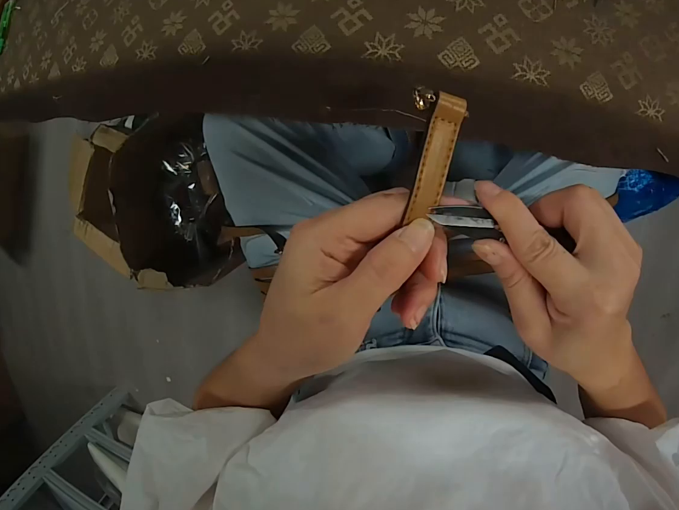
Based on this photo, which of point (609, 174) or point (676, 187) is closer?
point (609, 174)

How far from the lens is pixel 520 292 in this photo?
0.166 meters

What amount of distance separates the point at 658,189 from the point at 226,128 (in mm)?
940

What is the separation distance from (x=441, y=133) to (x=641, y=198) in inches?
34.59

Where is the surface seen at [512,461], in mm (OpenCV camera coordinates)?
(97, 124, 178)

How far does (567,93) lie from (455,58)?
77 mm

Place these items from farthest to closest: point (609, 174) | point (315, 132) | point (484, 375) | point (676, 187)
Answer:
1. point (676, 187)
2. point (315, 132)
3. point (609, 174)
4. point (484, 375)

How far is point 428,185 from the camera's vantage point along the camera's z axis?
15.8 centimetres

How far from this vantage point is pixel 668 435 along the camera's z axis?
16.7 cm

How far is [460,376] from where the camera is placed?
0.853 feet

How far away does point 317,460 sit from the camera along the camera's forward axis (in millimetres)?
190

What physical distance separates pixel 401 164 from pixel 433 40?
549 mm

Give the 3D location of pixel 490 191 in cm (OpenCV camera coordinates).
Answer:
(6.9, -2.9, 16.0)

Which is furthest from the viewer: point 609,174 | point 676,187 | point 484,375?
point 676,187

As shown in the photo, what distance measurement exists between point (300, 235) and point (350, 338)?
5.2 centimetres

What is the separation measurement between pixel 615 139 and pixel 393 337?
26.5 cm

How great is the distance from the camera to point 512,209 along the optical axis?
153mm

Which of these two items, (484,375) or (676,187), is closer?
(484,375)

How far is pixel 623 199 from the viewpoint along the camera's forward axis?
705 millimetres

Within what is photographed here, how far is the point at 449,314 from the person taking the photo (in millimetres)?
349

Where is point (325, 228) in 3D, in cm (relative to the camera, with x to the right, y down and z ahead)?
(-0.6, -1.1, 16.4)

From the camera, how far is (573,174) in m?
0.354
